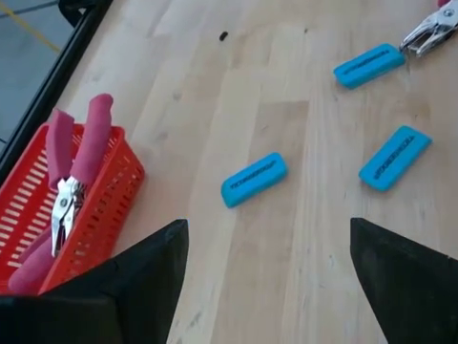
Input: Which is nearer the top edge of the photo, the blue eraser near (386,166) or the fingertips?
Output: The blue eraser near (386,166) is closer to the top edge than the fingertips.
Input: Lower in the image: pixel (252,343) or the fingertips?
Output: Pixel (252,343) is lower in the image.
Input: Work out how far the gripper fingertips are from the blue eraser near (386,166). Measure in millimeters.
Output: 141mm from the fingertips.
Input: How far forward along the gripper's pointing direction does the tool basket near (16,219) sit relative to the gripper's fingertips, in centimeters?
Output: The tool basket near (16,219) is 15.5cm ahead.
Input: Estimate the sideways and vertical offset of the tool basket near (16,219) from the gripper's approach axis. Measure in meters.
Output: It's 0.215m to the left and 0.079m down in the gripper's frame.
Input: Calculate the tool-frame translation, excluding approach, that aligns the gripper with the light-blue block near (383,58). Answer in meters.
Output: It's 0.109m to the right and 0.059m up.
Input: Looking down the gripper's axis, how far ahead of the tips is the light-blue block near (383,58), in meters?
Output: That'd be 0.177m.
